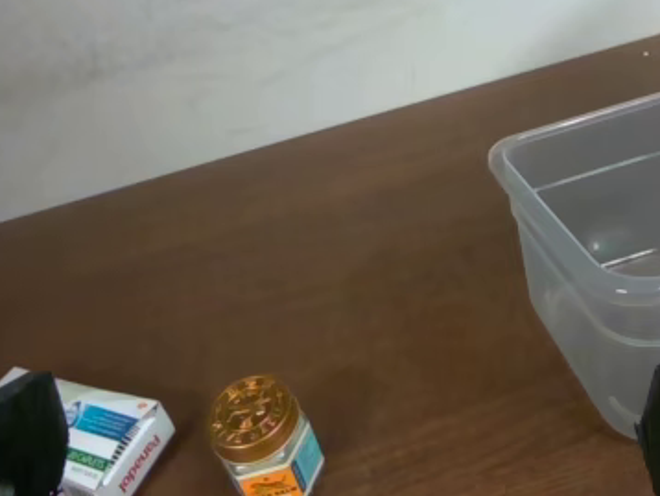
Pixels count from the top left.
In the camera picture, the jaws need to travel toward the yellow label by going down.
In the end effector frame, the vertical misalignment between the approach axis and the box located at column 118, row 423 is 7 in down.
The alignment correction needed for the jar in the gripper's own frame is 2 in to the left and 5 in down.
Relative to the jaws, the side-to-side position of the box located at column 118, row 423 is 5 in to the left.
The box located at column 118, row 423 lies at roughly 12 in from the camera.
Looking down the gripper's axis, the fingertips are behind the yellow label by 4 in.
